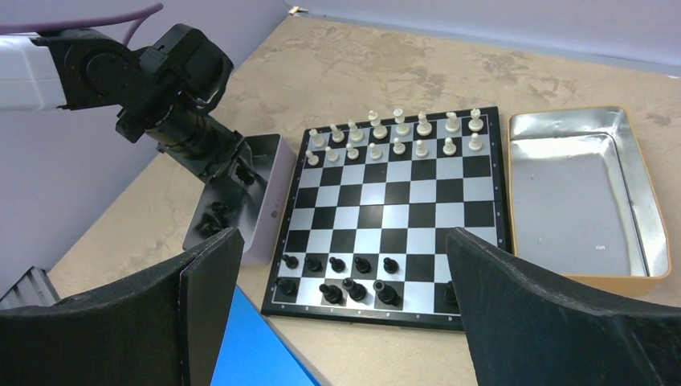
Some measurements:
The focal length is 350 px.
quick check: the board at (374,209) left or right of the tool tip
right
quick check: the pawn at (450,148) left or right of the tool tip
right
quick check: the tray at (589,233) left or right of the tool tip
right
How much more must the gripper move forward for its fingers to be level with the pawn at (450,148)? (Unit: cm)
roughly 23.9 cm
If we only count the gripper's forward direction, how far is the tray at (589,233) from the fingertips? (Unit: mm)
roughly 111 mm
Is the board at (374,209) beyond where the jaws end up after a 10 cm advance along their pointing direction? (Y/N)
Y
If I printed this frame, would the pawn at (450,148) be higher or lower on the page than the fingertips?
higher
